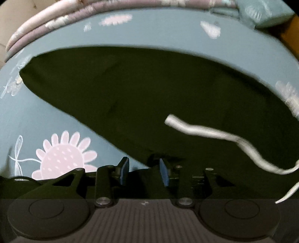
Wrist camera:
For this image, is the white drawstring near <220, 134> less than 10 in away from the camera? True or false? Answer: true
the point at <126, 50> vs the point at <156, 76>, which is further away Answer: Looks like the point at <126, 50>.
ok so the point at <226, 76> and the point at <248, 125>, which one is further away from the camera in this shot Answer: My answer is the point at <226, 76>.
What's the distance between the point at <248, 125> and the white drawstring near <220, 134>? Answer: I get 2.2 in.
